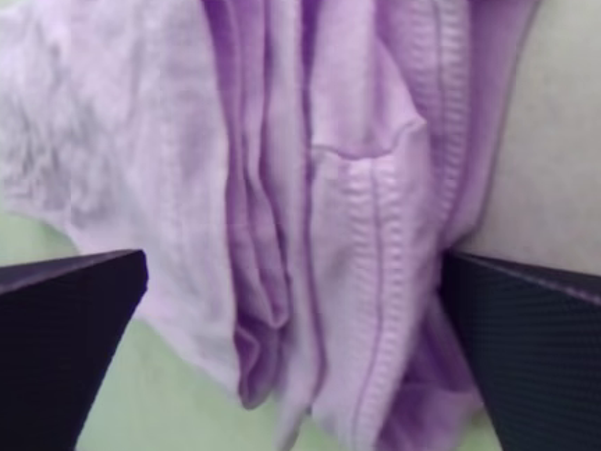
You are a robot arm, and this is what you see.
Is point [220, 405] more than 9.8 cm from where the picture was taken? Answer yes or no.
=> yes
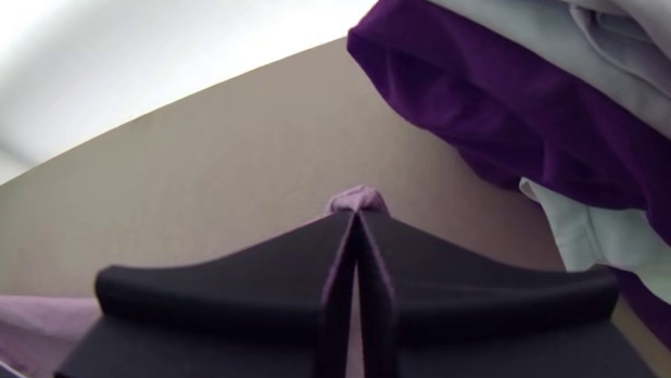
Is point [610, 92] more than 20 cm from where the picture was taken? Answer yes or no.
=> no
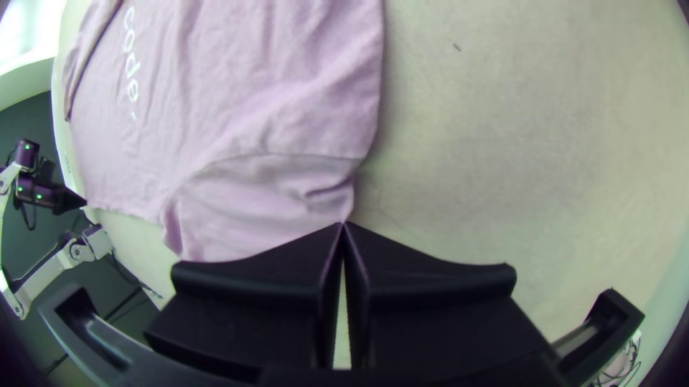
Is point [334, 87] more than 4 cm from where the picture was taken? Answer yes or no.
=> yes
